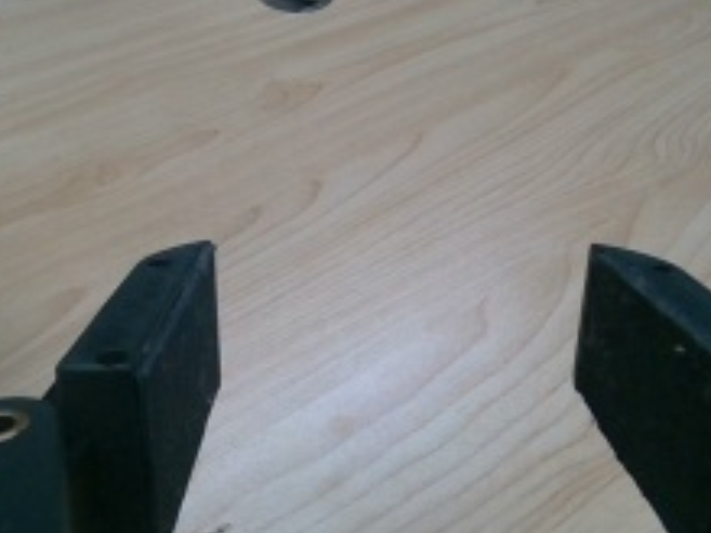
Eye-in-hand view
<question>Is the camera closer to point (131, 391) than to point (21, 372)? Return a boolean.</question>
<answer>true</answer>
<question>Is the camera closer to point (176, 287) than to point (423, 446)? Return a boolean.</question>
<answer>true</answer>
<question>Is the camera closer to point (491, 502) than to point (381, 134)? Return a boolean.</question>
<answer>true</answer>
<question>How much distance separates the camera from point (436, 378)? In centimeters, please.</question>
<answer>26.9 cm</answer>
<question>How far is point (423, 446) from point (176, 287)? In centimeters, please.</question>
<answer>18.2 cm</answer>
